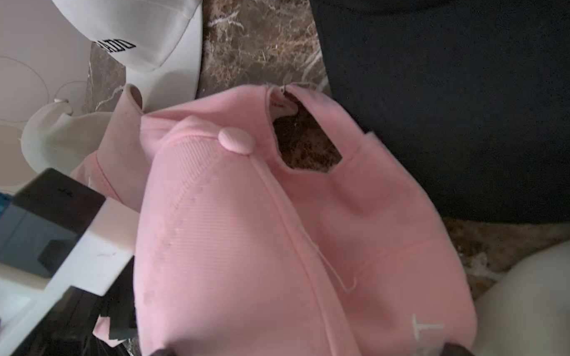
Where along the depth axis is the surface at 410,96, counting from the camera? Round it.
Roughly 5 inches

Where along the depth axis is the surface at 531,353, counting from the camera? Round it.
Roughly 4 inches

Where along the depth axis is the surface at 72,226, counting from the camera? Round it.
Roughly 5 inches

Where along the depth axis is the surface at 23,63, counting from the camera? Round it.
Roughly 23 inches

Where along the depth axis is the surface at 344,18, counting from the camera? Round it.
Roughly 6 inches

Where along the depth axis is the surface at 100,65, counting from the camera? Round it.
Roughly 21 inches

